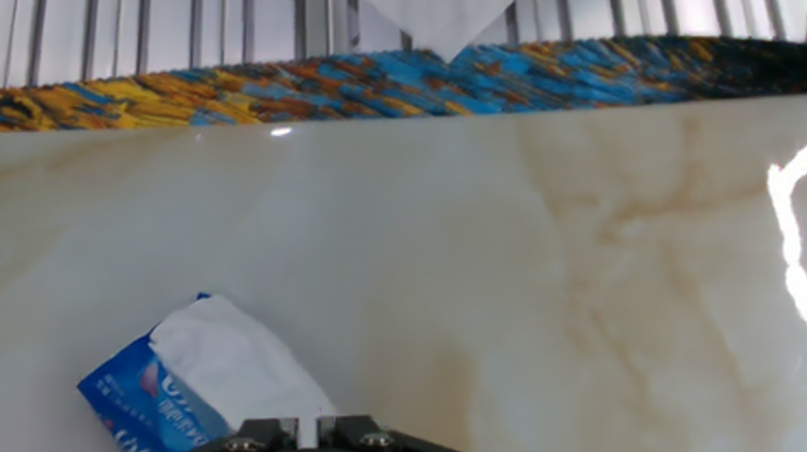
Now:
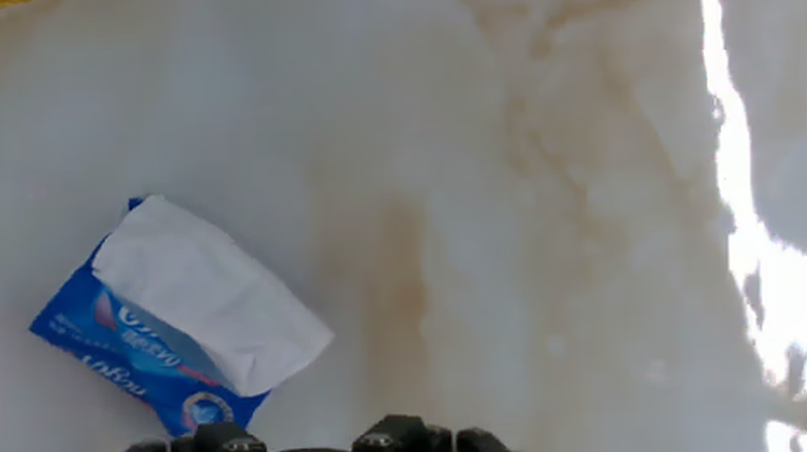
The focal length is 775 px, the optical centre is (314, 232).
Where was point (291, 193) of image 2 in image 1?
[350, 324]
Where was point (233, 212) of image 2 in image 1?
[291, 332]
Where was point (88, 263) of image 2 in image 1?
[147, 335]
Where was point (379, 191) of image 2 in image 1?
[435, 339]
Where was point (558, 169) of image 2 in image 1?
[619, 351]
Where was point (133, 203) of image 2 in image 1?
[201, 296]
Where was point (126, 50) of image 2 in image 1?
[228, 177]
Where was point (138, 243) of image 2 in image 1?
[197, 325]
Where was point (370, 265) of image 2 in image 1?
[416, 410]
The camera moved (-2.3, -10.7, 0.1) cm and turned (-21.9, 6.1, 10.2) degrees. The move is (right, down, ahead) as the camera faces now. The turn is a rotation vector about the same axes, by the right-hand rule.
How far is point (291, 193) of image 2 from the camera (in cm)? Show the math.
Same point in image 1: (350, 324)
Lens distortion: small
Without the rotation = (350, 324) rotated by (21.9, -6.1, -10.2) degrees = (256, 23)
Shift in y = 23 - 193 = -170 px
Pixels from centre = 23 - 232 = -209 px
Depth = (focal length × move down - pixels from centre × move ahead) / shift = (775 × (-10.7) - (-209) × 0.1) / (-170) = (-8292.5 - (-20.9)) / (-170) = -8271.6 / (-170) = 48.7 cm
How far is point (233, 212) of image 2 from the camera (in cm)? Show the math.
Same point in image 1: (291, 332)
Lens distortion: small
Without the rotation = (291, 332) rotated by (21.9, -6.1, -10.2) degrees = (197, 42)
Shift in y = 42 - 212 = -170 px
Pixels from centre = 42 - 232 = -190 px
Depth = (focal length × move down - pixels from centre × move ahead) / shift = (775 × (-10.7) - (-190) × 0.1) / (-170) = (-8292.5 - (-19)) / (-170) = -8273.5 / (-170) = 48.7 cm
